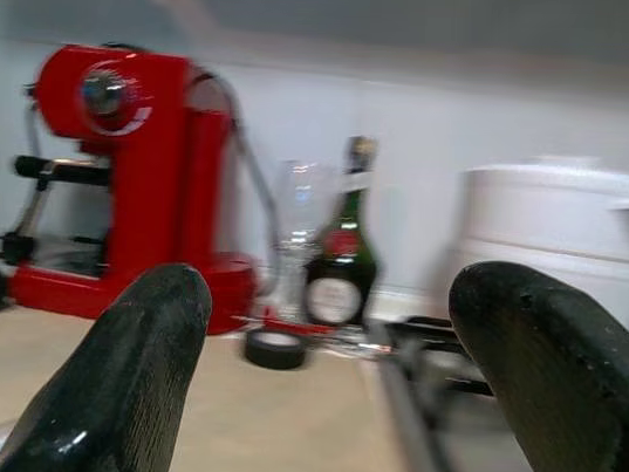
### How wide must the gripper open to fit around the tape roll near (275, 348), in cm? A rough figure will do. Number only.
6

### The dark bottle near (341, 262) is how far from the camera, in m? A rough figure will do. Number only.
0.58

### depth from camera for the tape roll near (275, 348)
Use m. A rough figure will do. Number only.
0.44

